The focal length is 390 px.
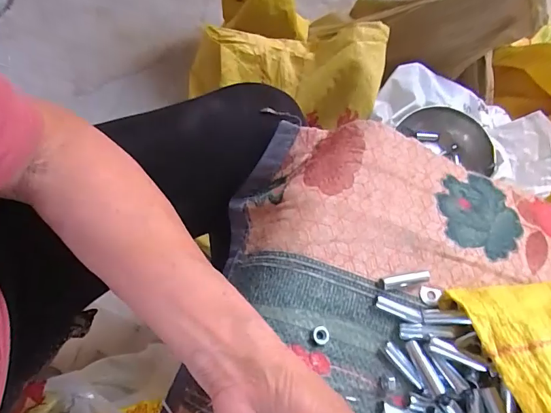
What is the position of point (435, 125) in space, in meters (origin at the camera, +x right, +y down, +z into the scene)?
(0.243, -0.124, 0.602)

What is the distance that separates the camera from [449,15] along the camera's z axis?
0.66 meters

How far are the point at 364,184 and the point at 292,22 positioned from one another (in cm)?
55.7

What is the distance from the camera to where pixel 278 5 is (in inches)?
29.14

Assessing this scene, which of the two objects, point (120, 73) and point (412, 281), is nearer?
point (412, 281)

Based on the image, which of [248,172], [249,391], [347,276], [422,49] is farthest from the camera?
[422,49]

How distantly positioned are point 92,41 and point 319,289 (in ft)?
2.87

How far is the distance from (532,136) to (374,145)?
34.0cm

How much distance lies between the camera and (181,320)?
0.26 m

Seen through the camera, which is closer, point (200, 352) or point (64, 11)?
point (200, 352)

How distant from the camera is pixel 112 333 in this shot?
68.6cm

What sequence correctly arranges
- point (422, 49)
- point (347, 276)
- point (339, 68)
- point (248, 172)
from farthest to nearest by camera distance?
point (422, 49)
point (339, 68)
point (248, 172)
point (347, 276)

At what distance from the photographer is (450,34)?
673 millimetres

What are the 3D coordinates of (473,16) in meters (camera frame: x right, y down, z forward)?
(0.321, -0.308, 0.640)

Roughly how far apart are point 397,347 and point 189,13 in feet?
3.24

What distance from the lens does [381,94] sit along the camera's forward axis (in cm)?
65.7

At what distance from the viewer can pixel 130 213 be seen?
0.27 metres

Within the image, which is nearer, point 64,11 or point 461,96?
point 461,96

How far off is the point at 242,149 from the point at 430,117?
364 mm

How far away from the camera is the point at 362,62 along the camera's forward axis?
2.013 feet

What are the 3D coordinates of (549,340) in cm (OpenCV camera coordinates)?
(19.0, 9.3, 27.3)

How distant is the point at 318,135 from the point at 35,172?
252 millimetres

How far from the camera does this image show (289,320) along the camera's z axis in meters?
0.31
